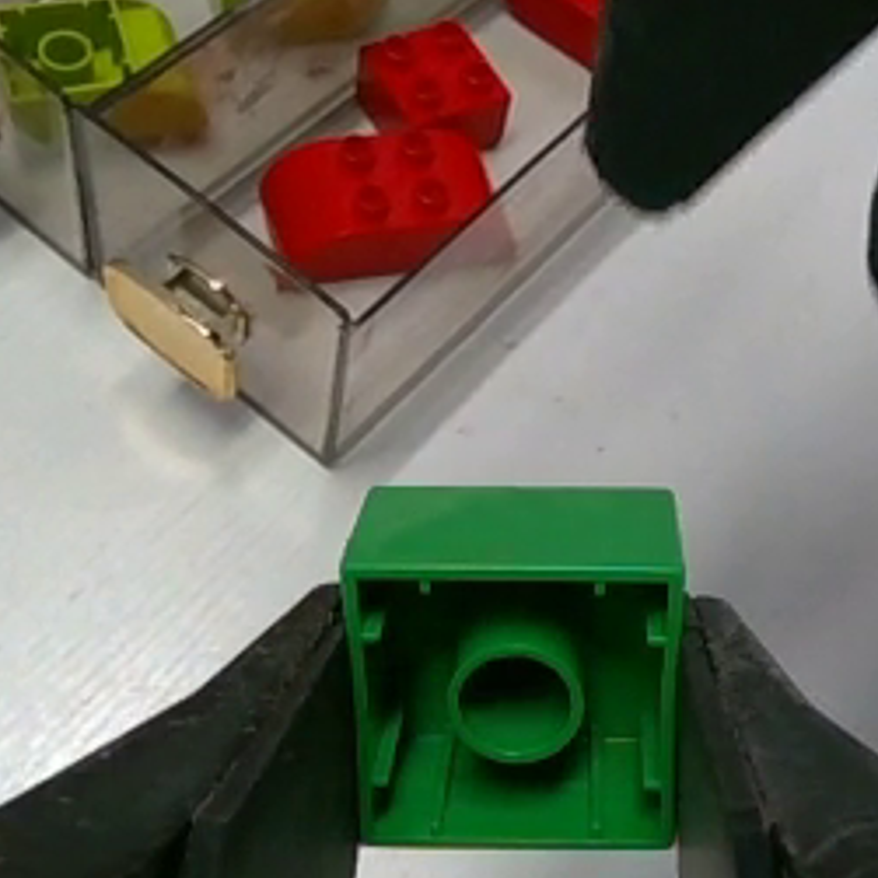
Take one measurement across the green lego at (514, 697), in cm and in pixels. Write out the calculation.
True size: about 3.5 cm
Endpoints: (514, 491), (514, 844)
Apparent size = 844 - 491 = 353 px
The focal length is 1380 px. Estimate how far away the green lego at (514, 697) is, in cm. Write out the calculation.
Depth = focal length * true size / apparent size = 1380 * 3.5 / 353 = 13.7 cm
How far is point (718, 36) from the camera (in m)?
0.15
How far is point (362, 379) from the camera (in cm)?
31.7
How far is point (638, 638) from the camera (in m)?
0.14
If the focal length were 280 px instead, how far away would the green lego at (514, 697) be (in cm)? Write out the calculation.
Depth = focal length * true size / apparent size = 280 * 3.5 / 353 = 2.8 cm
